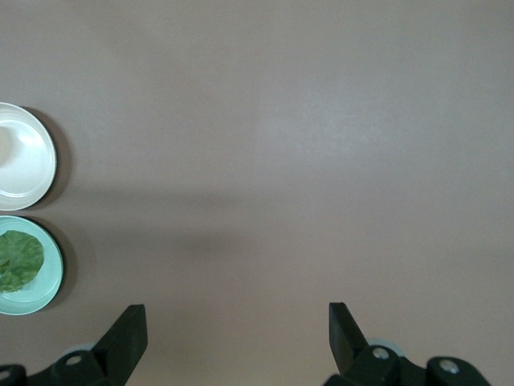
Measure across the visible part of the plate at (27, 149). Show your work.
True size ≈ 17.4 cm
Edges: (28, 111), (28, 206)
Size in the image = 206 − 111 = 95 px
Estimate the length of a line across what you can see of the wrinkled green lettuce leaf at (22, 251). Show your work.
True size ≈ 10.6 cm
Edges: (22, 232), (22, 287)
Size in the image = 287 − 232 = 55 px
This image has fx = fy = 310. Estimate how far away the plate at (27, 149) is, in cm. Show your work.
Depth = focal length × true size ÷ size in the image = 310 × 17.4 ÷ 95 = 56.8 cm
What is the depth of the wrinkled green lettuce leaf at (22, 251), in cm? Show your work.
Depth = focal length × true size ÷ size in the image = 310 × 10.6 ÷ 55 = 59.7 cm
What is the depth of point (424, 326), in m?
0.595
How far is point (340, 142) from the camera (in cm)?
56.0
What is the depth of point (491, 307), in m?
0.586
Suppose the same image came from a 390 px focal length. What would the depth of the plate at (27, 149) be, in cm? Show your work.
Depth = focal length × true size ÷ size in the image = 390 × 17.4 ÷ 95 = 71.4 cm
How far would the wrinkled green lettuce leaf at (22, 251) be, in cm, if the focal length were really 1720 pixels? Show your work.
Depth = focal length × true size ÷ size in the image = 1720 × 10.6 ÷ 55 = 331.5 cm
